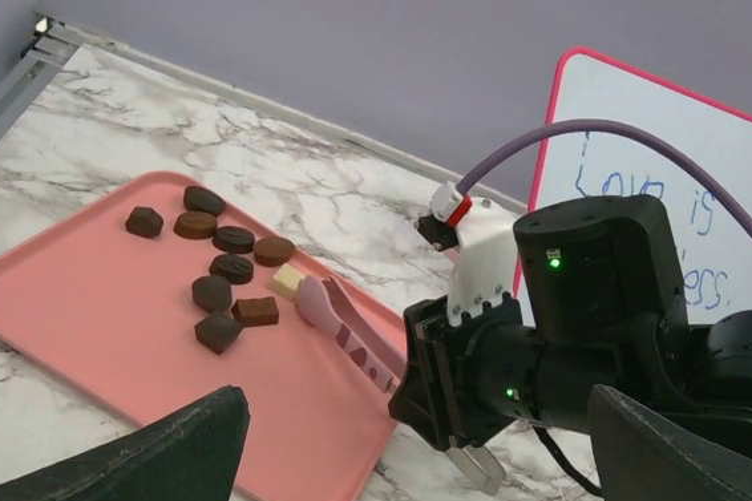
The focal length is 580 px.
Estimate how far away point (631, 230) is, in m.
0.254
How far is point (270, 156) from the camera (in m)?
0.619
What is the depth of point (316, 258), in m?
0.560
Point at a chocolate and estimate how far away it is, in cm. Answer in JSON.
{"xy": [233, 266], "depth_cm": 48.6}
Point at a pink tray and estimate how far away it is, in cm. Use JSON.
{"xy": [80, 298], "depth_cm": 42.3}
